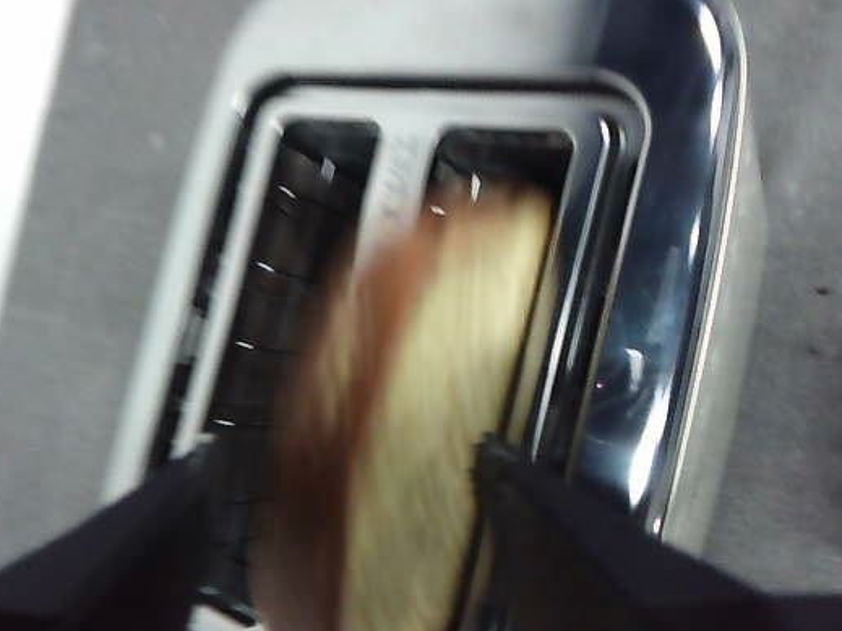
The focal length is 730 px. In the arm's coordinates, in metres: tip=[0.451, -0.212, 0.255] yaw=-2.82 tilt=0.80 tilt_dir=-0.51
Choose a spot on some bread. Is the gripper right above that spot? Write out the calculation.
Bread: pixel (398, 383)
Going straight down, the gripper lands at: (462, 459)
Gap right in the image ~ -0.013 m
Gap up in the image ~ 0.017 m
Image right, in the arm's axes = (cos(yaw), sin(yaw)) = (cos(-2.82), sin(-2.82)) = (-0.949, -0.316)
Image up, in the arm's axes = (-sin(yaw), cos(yaw)) = (0.316, -0.949)
Move = gap right * image right + gap up * image up = -0.013 * (-0.949, -0.316) + 0.017 * (0.316, -0.949) = (0.018, -0.012) m
Goal = tip + move = (0.451, -0.212) + (0.018, -0.012) = (0.469, -0.224) m
Distance to move = sqrt(0.018**2 + (-0.012)**2) = 0.022 m
Lined up (within 0.02 m)? 0.022 >= 0.02, so no
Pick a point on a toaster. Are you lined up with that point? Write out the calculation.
Toaster: pixel (409, 65)
Going straight down, the gripper lands at: (462, 459)
Gap right in the image ~ -0.017 m
Gap up in the image ~ 0.109 m
Image right, in the arm's axes = (cos(yaw), sin(yaw)) = (cos(-2.82), sin(-2.82)) = (-0.949, -0.316)
Image up, in the arm's axes = (-sin(yaw), cos(yaw)) = (0.316, -0.949)
Move = gap right * image right + gap up * image up = -0.017 * (-0.949, -0.316) + 0.109 * (0.316, -0.949) = (0.051, -0.098) m
Goal = tip + move = (0.451, -0.212) + (0.051, -0.098) = (0.502, -0.310) m
Distance to move = sqrt(0.051**2 + (-0.098)**2) = 0.110 m
Lined up (within 0.02 m)? 0.110 >= 0.02, so no
